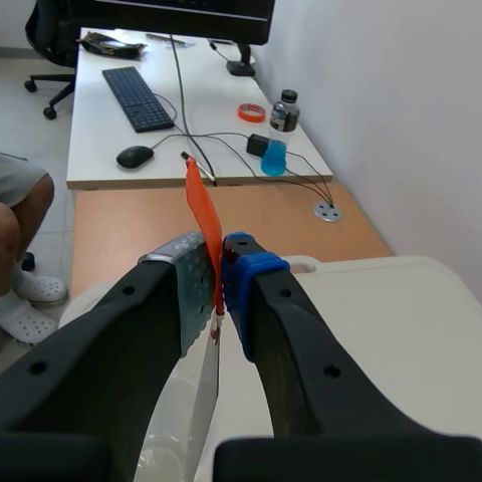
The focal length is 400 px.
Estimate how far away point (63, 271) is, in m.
1.591
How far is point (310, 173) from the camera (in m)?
1.084
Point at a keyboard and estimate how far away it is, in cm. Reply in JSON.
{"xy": [147, 115], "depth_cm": 113.5}
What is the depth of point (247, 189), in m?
1.003
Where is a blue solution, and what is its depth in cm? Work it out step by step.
Position in the image: (274, 160)
Endpoints: (272, 175), (275, 140)
Apparent size = √((275 - 272)² + (175 - 140)²) = 35 px
Real size ≈ 9.2 cm
Distance = focal length × real size / apparent size = 400 × 9.2 / 35 = 105.1 cm
